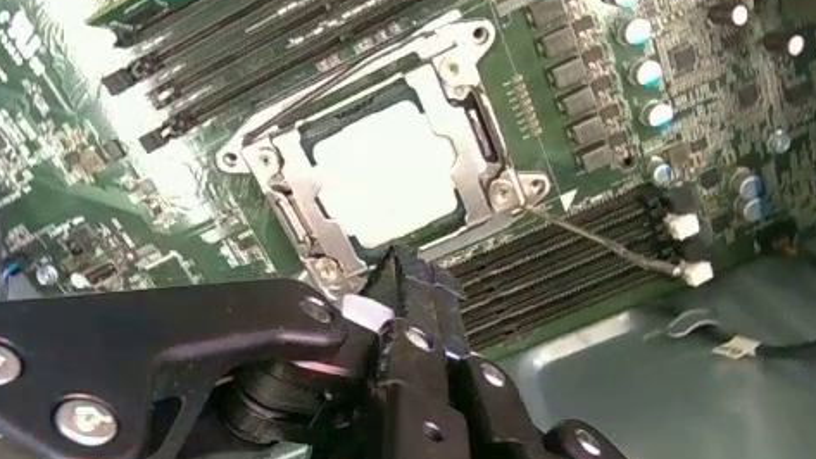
Does a 0.09 meters opening suffice to grasp the cpu located at (385, 169) across its width?
(A) No
(B) Yes
(B)
what depth is the cpu located at (385, 169) at
(A) 0.422 meters
(B) 0.073 meters
(C) 0.235 meters
(D) 0.131 meters
(C)
